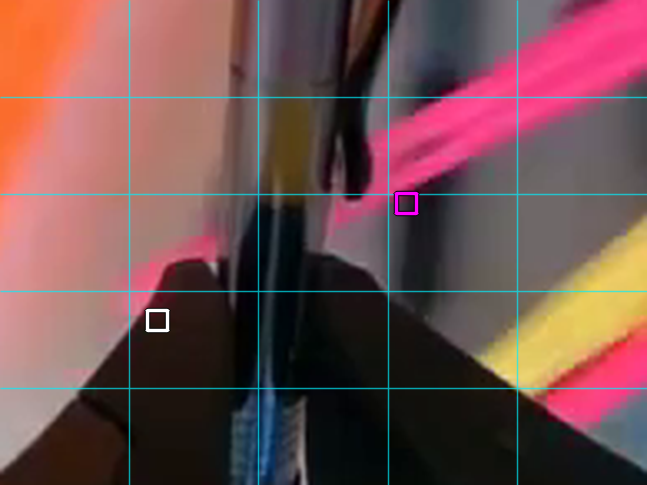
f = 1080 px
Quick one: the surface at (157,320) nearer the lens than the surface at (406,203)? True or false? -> true
